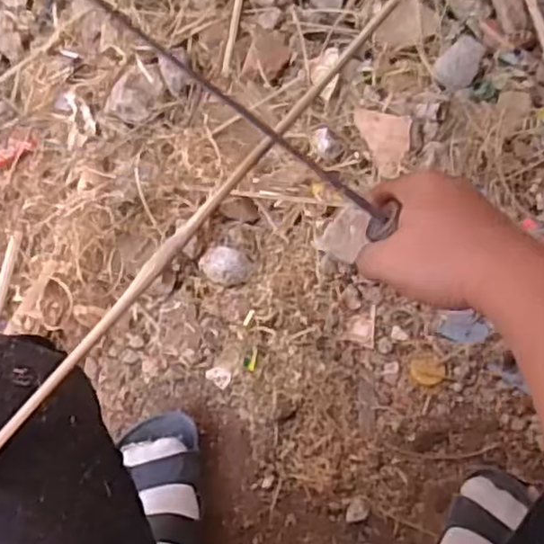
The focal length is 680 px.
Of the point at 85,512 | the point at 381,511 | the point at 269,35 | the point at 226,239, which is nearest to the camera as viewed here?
the point at 85,512

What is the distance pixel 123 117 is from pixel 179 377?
35.3cm

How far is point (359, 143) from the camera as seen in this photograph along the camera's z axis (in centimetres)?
85.2

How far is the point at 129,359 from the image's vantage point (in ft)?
2.584

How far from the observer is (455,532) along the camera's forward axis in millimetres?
671

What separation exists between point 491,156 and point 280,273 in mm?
296

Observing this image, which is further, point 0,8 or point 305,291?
point 0,8

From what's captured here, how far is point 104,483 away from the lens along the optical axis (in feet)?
1.256

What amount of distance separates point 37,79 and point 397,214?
687mm

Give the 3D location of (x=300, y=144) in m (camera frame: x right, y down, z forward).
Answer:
(0.037, -0.162, 0.860)

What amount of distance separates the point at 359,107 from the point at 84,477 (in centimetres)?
62.4

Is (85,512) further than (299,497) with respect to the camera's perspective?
No

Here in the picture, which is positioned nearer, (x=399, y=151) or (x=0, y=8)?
(x=399, y=151)

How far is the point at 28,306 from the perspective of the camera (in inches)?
31.22

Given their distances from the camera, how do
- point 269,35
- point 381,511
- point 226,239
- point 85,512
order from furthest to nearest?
point 269,35 → point 226,239 → point 381,511 → point 85,512

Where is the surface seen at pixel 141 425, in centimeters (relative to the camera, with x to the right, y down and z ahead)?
(-14.4, 17.0, 75.9)

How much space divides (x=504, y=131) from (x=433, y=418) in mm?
375

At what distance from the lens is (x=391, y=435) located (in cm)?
75.2

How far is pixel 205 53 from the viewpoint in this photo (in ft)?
3.033

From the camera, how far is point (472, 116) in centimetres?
84.3

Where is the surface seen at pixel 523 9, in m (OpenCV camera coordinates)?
(0.338, -0.353, 0.892)

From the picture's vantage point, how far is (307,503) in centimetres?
73.3

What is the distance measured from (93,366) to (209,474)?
0.182 m
